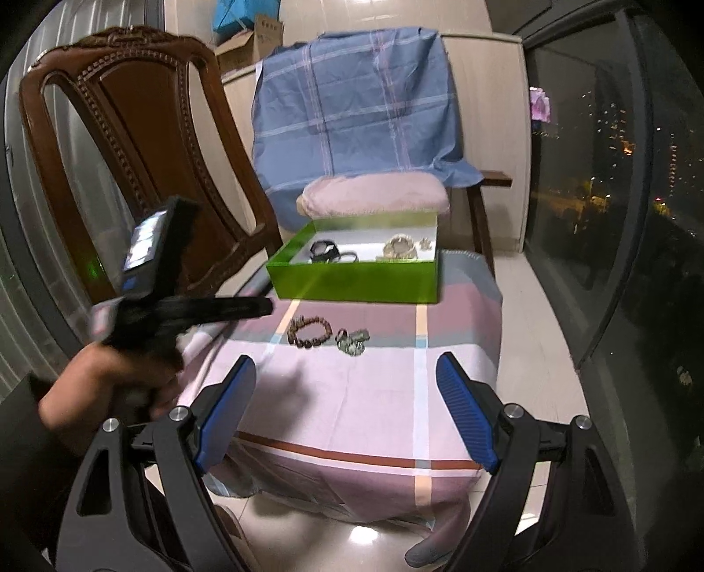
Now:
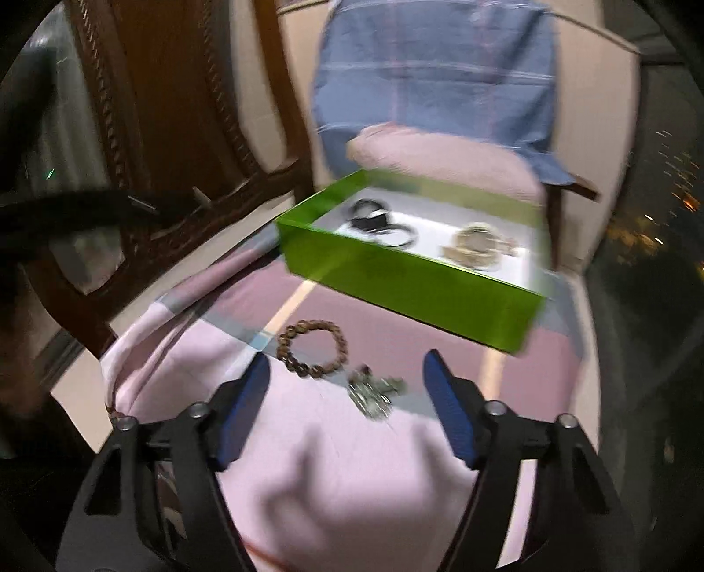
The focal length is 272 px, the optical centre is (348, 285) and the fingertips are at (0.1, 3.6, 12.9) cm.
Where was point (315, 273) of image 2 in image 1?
[299, 293]
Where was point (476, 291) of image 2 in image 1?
[403, 276]
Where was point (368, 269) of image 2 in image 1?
[332, 282]
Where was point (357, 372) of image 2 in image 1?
[339, 334]
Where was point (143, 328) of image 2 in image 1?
[191, 350]
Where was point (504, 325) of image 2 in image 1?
[424, 288]
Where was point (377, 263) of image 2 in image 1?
[337, 277]
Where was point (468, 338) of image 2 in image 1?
[403, 302]
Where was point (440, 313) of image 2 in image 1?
[383, 294]
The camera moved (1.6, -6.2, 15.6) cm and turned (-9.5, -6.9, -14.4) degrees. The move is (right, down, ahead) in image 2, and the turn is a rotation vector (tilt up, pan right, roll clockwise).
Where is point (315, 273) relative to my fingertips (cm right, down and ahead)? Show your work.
Same point in image 1: (299, 293)
Lens distortion: small
Without the rotation = (299, 293) rotated by (9.5, 6.9, 14.4) degrees = (337, 240)
Disparity in y = 240 - 273 = -33 px
Pixels from centre = 240 - 285 = -45 px
Depth = (focal length * move down - pixels from centre * move ahead) / disparity = (272 * (-6.2) - (-45) * 15.6) / (-33) = (-1686.4 - (-702)) / (-33) = -984.4 / (-33) = 29.8 cm
Right of the camera = (x - centre x) * depth / focal length = (315 - 348) * 29.8 / 272 = -3.6 cm
Down from the camera = (y - centre y) * depth / focal length = (273 - 285) * 29.8 / 272 = -1.3 cm
Offset = (right, down, depth) - fingertips = (-3.6, -1.3, 29.8) - (0.1, 3.6, 12.9) = (-3.7, -4.9, 16.9) cm
Is that point where the fingertips would close? no
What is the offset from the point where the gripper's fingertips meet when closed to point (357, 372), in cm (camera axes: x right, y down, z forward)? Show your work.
Same point in image 1: (339, 334)
Lens distortion: small
Without the rotation = (339, 334) rotated by (9.5, 6.9, 14.4) degrees = (365, 289)
Disparity in y = 289 - 372 = -83 px
Pixels from centre = 289 - 285 = 4 px
Depth = (focal length * move down - pixels from centre * move ahead) / disparity = (272 * (-6.2) - 4 * 15.6) / (-83) = (-1686.4 - 62.4) / (-83) = -1748.8 / (-83) = 21.1 cm
Right of the camera ~ 0.8 cm
Down from the camera ~ 7.0 cm
Offset = (right, down, depth) - fingertips = (0.8, 7.0, 21.1) - (0.1, 3.6, 12.9) = (0.7, 3.4, 8.2) cm
Is that point where the fingertips would close? no
